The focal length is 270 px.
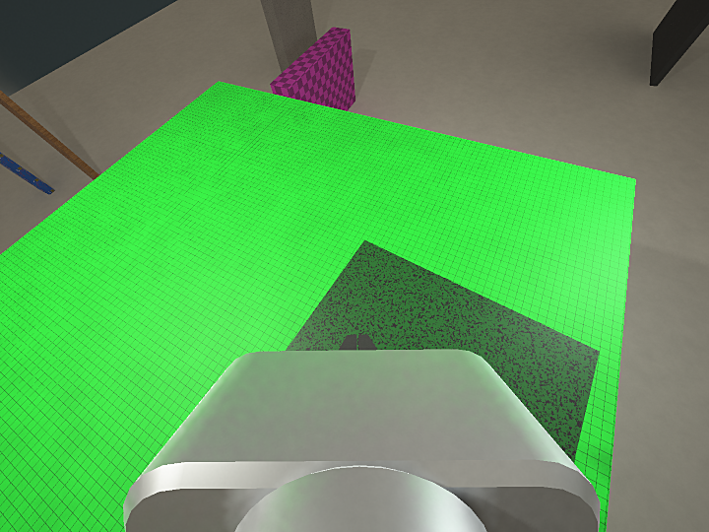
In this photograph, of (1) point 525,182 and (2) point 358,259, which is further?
(1) point 525,182

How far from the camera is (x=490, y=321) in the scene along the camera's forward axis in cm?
41.1

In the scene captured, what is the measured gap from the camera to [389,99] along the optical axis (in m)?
2.159

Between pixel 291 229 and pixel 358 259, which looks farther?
pixel 291 229

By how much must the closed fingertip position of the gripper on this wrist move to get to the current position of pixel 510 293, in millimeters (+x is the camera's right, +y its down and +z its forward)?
(246, -3, 264)

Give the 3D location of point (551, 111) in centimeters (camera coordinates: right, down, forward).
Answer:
(139.9, -109.2, 192.3)

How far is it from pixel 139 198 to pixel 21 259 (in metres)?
0.246

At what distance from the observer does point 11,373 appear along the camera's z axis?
0.437 m

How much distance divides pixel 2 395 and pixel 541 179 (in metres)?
0.994

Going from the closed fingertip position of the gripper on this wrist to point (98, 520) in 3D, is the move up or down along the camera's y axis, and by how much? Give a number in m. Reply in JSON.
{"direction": "down", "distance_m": 0.269}

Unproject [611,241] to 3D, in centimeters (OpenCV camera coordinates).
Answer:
(43.3, -4.1, 45.8)

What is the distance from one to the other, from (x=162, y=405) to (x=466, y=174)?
662 mm

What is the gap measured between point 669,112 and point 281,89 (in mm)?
2537

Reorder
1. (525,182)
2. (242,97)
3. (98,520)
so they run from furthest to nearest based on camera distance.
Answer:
(242,97)
(525,182)
(98,520)

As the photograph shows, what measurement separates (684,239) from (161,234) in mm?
2213

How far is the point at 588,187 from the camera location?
1.697ft

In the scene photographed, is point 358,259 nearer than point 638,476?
Yes

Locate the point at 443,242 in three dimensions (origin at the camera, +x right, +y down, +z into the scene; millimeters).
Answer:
(159, -41, 486)

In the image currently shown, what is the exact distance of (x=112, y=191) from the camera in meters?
0.628

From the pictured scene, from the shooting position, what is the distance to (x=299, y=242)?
20.18 inches

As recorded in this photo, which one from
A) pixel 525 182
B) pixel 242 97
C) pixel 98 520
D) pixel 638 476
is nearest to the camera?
pixel 98 520

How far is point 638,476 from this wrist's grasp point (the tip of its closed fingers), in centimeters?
144.5

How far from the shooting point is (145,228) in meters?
0.564

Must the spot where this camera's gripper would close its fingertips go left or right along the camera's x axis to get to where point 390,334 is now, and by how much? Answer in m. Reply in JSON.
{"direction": "right", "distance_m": 0.053}

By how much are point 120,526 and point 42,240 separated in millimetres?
577

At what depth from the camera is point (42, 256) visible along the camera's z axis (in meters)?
0.551

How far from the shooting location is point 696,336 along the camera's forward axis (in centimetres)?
115.1
